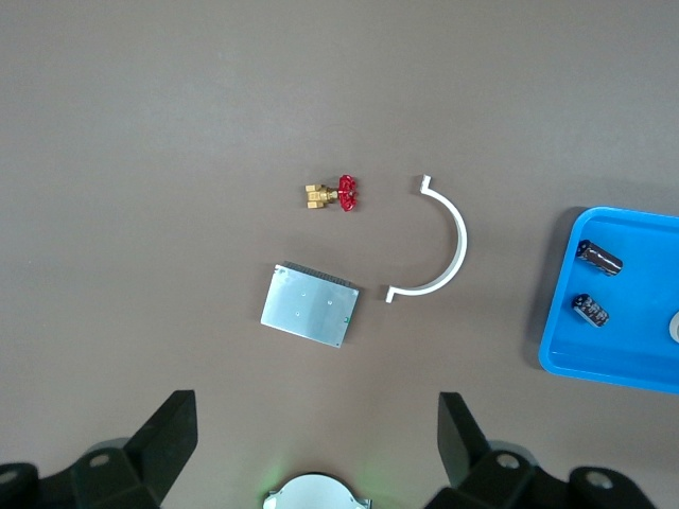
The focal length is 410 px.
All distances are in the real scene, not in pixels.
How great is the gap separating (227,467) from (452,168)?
64.6 centimetres

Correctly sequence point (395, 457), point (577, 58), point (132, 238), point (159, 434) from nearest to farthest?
point (159, 434), point (577, 58), point (132, 238), point (395, 457)

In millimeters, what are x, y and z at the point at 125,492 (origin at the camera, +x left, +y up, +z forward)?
(46, -49, 86)

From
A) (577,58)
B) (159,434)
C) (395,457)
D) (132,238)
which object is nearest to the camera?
(159,434)

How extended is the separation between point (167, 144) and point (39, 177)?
21.9cm

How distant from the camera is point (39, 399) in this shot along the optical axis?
0.732 m

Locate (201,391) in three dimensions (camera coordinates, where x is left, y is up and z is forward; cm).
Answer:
(24.6, -23.1, 71.1)

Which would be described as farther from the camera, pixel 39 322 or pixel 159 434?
pixel 39 322

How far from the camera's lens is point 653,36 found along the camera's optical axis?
1.825ft

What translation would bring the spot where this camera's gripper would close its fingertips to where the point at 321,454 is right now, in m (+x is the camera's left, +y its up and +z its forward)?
(0.027, -0.283, 0.559)

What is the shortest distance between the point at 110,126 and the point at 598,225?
75.4cm

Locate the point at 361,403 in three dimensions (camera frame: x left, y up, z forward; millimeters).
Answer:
(-31, -245, 697)

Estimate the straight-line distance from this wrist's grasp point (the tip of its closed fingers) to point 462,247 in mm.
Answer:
486

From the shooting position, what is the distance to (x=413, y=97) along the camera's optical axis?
59.0 cm

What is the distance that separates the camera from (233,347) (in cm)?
68.9

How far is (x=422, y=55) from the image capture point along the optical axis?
0.578 metres

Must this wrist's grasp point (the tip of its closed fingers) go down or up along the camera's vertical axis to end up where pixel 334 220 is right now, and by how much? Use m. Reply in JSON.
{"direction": "up", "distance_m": 0.122}

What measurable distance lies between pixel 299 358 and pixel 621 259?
1.725ft

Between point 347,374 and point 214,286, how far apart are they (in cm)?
26.3

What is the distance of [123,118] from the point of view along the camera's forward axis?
62.0 centimetres

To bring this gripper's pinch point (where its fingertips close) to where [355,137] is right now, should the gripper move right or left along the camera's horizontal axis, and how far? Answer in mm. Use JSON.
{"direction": "right", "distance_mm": 30}

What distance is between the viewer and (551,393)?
2.210 feet

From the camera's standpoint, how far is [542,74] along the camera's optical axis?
57.4 cm

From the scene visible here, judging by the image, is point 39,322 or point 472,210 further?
point 39,322

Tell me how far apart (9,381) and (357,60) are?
31.75 inches

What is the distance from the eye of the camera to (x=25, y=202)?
657mm
